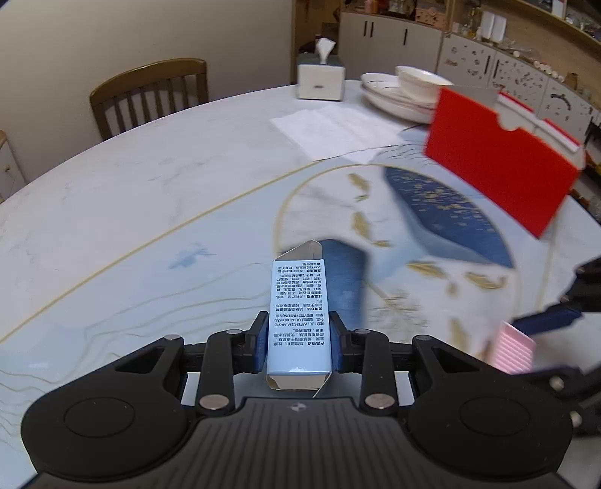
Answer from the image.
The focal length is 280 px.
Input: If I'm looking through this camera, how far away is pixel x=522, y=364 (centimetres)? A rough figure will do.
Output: 14 cm, roughly.
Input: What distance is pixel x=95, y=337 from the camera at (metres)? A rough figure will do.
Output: Somewhere near 0.16 m.
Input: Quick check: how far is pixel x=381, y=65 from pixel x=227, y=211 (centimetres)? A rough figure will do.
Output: ~236 cm
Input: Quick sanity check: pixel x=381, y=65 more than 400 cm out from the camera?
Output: no
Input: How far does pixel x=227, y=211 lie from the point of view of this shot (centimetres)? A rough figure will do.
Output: I'd say 26 cm.
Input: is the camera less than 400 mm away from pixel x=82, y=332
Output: yes
